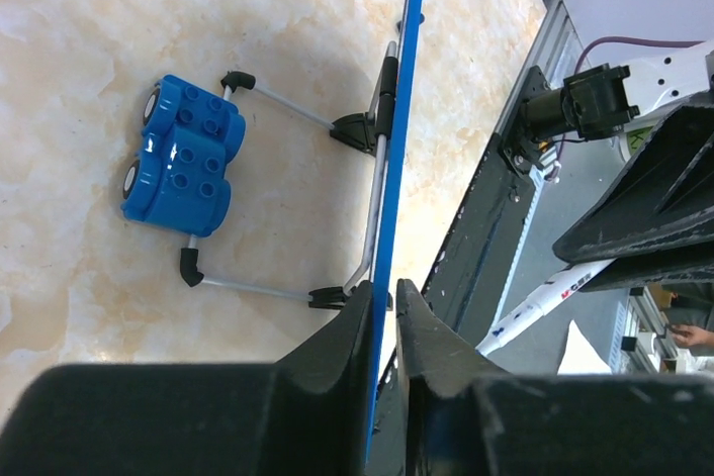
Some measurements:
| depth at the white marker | 16.9 cm |
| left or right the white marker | right |
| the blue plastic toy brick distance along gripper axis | 9.6 cm |
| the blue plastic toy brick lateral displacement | left: 11.8 cm |
